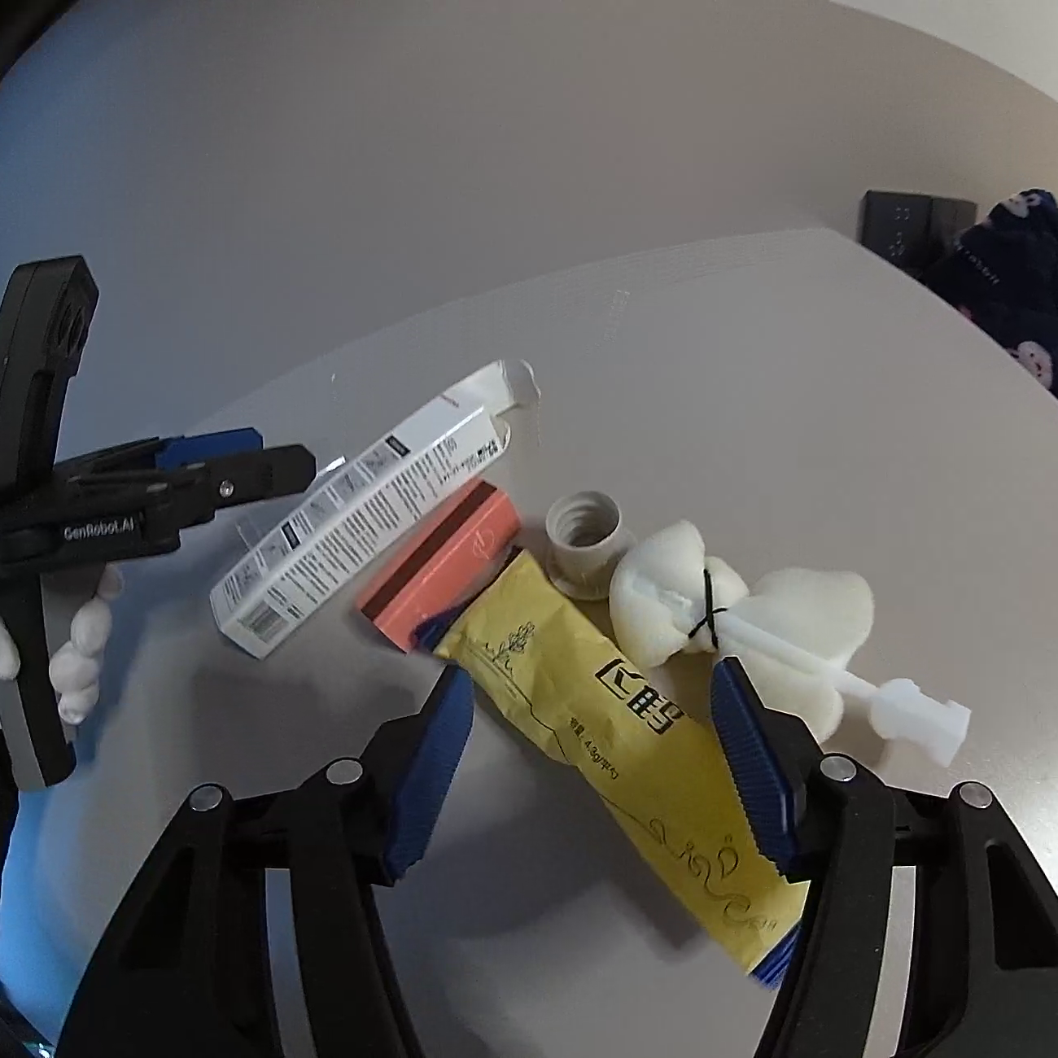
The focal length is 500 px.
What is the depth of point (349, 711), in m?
0.156
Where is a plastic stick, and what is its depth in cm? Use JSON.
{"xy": [801, 654], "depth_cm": 12.0}
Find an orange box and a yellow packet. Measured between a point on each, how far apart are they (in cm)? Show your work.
Orange box: at (443, 570), depth: about 16.4 cm
Yellow packet: at (631, 732), depth: about 11.3 cm
Gap across the image: about 7.0 cm
Depth gap = 16.4 - 11.3 = 5.1 cm
Straight-line distance = sqrt(gap across the image^2 + depth gap^2) = sqrt(7.0^2 + 5.1^2) = 8.7 cm
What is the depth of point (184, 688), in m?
0.169
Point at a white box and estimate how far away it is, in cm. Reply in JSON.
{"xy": [362, 505], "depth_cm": 17.6}
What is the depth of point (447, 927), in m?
0.112
